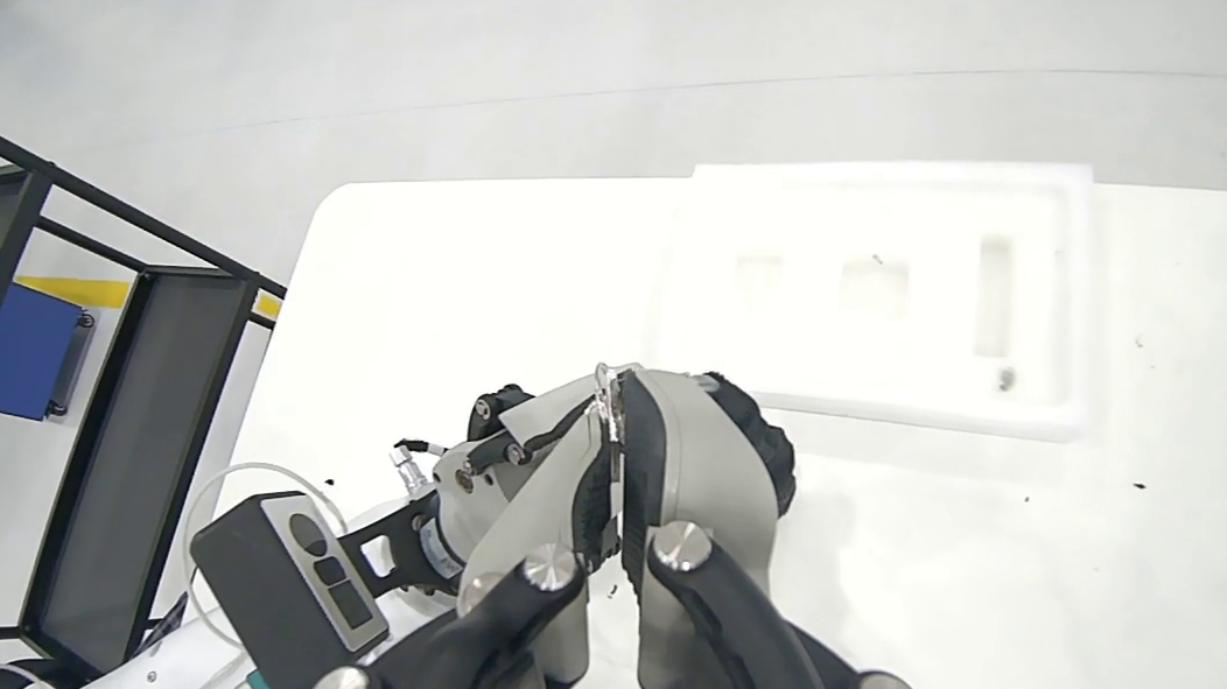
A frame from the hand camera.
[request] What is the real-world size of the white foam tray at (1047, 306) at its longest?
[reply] 12.6 in
